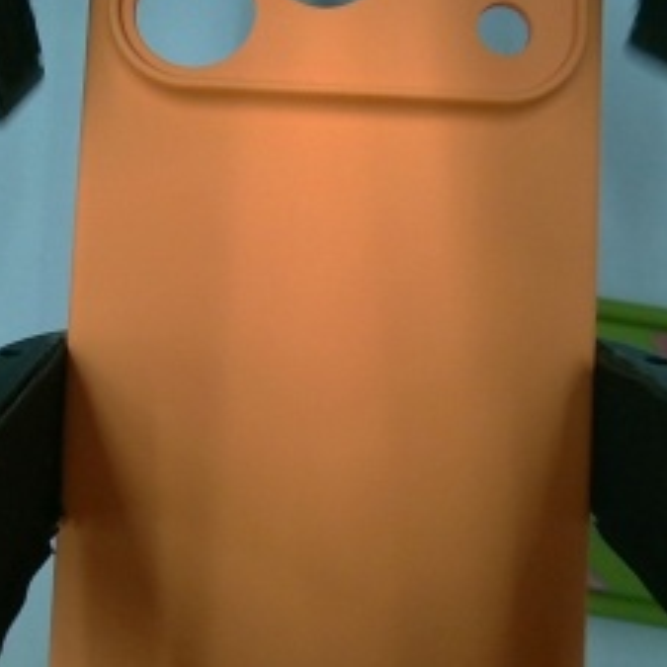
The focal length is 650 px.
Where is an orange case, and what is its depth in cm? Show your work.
Position in the image: (333, 291)
Edge pixels: (74, 314), (592, 326)
Apparent span = sqrt((592 - 74)^2 + (326 - 314)^2) = 518 px
Physical span ≈ 6.5 cm
Distance from the camera = focal length * physical span / apparent span = 650 * 6.5 / 518 = 8.2 cm
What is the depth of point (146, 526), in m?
0.080
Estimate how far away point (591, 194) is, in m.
0.081
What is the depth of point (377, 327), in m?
0.080
